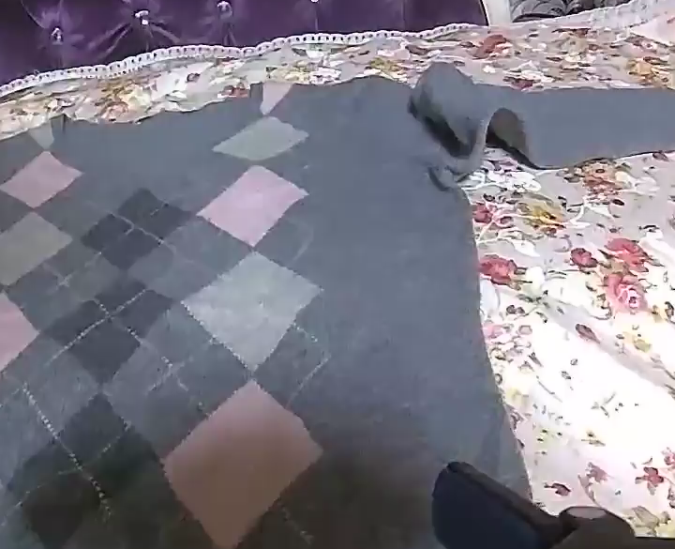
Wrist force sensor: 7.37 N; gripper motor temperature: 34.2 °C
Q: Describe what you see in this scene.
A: A grey sweater with a diamond pattern is spread out on a flowered cloth, with one sleeve bunched near the shoulder and stretching to the right. Purple tufted upholstery is visible along the top, and part of a dark gripper shows at the bottom right.
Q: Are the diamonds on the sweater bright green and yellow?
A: No, they are pink and shades of grey.
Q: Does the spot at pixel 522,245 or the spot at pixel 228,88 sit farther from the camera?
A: the spot at pixel 228,88
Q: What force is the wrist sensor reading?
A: 7.37 N
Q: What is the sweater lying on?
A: It is lying on a light-coloured cloth with a floral pattern.
